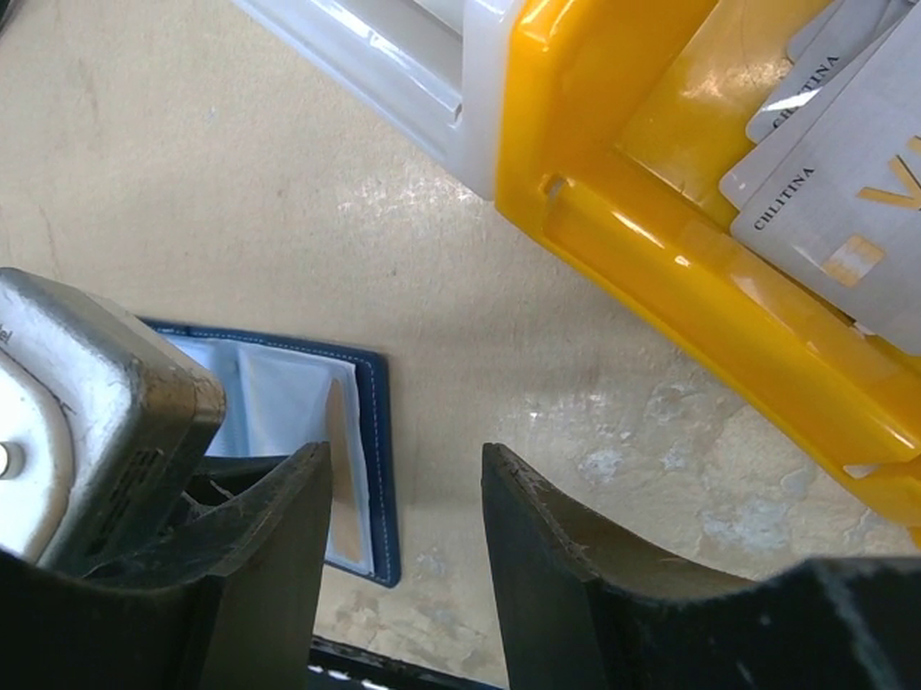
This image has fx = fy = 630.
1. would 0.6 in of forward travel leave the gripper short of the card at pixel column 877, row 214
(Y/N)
Y
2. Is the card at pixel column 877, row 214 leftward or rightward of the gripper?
Right
